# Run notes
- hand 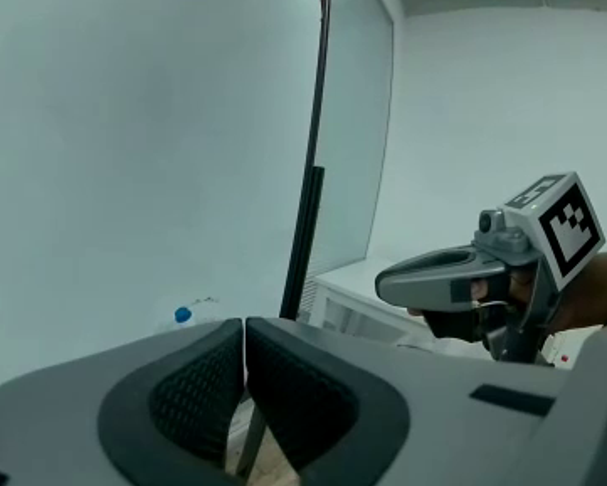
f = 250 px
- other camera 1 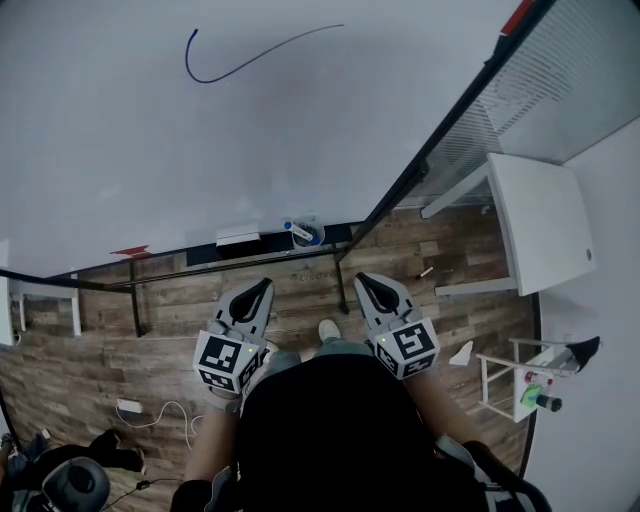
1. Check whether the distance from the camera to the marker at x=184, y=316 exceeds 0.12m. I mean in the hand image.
Yes.
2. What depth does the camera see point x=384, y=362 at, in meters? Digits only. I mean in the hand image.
0.084
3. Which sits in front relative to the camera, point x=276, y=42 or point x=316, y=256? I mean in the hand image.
point x=276, y=42
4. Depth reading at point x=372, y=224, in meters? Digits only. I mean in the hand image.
1.618
